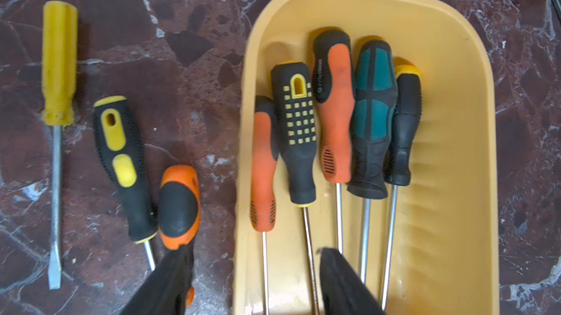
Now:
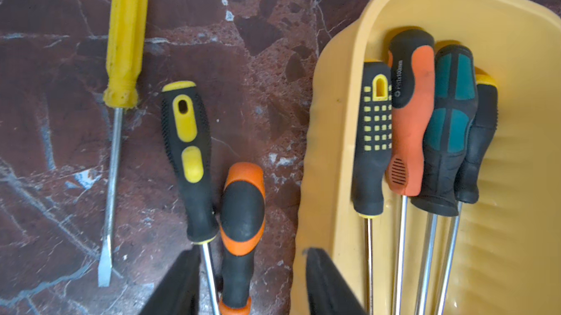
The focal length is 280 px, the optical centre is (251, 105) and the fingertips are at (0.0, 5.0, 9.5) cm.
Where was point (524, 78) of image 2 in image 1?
[441, 65]
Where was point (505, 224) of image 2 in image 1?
[436, 203]
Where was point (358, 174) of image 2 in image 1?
[289, 166]
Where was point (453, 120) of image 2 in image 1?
[374, 110]
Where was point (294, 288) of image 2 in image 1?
[237, 278]
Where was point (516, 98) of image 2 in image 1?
[436, 85]
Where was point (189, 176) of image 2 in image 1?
[122, 181]
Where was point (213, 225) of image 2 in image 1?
[151, 224]
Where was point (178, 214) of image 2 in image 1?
[122, 217]
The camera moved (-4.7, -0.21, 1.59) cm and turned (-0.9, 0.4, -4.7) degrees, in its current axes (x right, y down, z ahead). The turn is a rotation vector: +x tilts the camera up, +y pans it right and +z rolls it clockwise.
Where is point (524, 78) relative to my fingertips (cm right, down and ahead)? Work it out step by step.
Same point in image 1: (441, 65)
Lens distortion: small
Without the rotation = (441, 65) rotated by (0.9, -0.4, 4.7) degrees = (441, 76)
Disparity in x = 441 − 524 = -83 px
Pixels from centre = 441 − 251 = 190 px
Depth = (focal length × move right − pixels from centre × move ahead) / disparity = (280 × (-4.7) − 190 × 1.59) / (-83) = (-1316 − 302.1) / (-83) = -1618.1 / (-83) = 19.5 cm
Right of the camera = (x − centre x) × depth / focal length = (524 − 251) × 19.5 / 280 = 19.0 cm
Down from the camera = (y − centre y) × depth / focal length = (78 − 105) × 19.5 / 280 = -1.9 cm
Offset = (right, down, depth) − fingertips = (19.0, -1.9, 19.5) − (0.0, 5.0, 9.5) = (19.0, -6.9, 10.0) cm
Would closing now pinch that exact spot? no
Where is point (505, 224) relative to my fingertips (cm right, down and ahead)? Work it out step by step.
Same point in image 1: (436, 203)
Lens distortion: small
Without the rotation = (436, 203) rotated by (0.9, -0.4, 4.7) degrees = (424, 212)
Disparity in x = 424 − 505 = -81 px
Pixels from centre = 424 − 251 = 173 px
Depth = (focal length × move right − pixels from centre × move ahead) / disparity = (280 × (-4.7) − 173 × 1.59) / (-81) = (-1316 − 275.07) / (-81) = -1591.07 / (-81) = 19.6 cm
Right of the camera ≈ 17.9 cm
Down from the camera ≈ 7.8 cm
Offset = (right, down, depth) − fingertips = (17.9, 7.8, 19.6) − (0.0, 5.0, 9.5) = (17.9, 2.8, 10.1) cm
Would closing now pinch that exact spot? no
